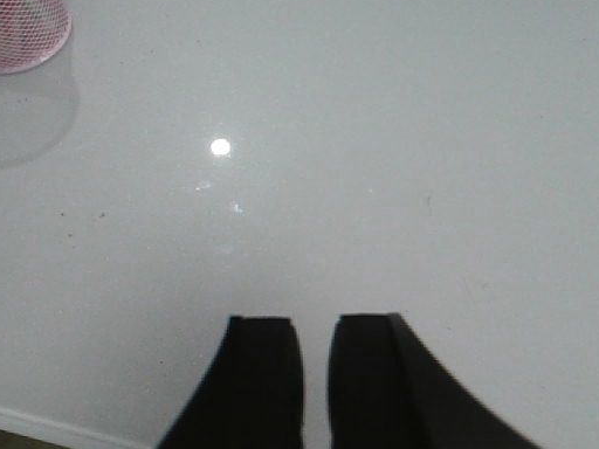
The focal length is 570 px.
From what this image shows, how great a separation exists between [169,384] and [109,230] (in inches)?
3.90

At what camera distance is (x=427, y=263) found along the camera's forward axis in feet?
1.120

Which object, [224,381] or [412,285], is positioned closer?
[224,381]

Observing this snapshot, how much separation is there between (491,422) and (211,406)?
1.53 inches

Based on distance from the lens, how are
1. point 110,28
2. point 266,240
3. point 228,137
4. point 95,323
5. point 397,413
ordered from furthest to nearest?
point 110,28 > point 228,137 > point 266,240 > point 95,323 > point 397,413

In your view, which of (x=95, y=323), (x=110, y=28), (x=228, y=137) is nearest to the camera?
(x=95, y=323)

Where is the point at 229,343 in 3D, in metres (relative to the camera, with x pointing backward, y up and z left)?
(-0.102, -0.021, 0.012)

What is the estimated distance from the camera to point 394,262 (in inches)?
13.43

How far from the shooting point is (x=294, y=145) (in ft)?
1.230

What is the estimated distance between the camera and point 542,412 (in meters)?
0.307

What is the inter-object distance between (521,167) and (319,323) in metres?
0.168

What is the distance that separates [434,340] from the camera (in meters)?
0.322

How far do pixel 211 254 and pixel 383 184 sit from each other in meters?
0.116

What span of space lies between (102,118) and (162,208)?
8.0cm

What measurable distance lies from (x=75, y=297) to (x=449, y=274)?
0.214 metres

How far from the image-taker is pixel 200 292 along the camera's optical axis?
0.330 m

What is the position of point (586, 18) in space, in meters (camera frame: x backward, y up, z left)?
(-0.431, 0.156, -0.216)

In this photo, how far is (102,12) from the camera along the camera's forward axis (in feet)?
1.379

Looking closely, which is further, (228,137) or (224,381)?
(228,137)

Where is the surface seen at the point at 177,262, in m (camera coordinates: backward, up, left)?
(-0.338, -0.022, 0.071)

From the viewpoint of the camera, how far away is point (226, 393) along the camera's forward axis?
8.7 centimetres

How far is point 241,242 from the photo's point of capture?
34.4cm

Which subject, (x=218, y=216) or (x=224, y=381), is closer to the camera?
(x=224, y=381)
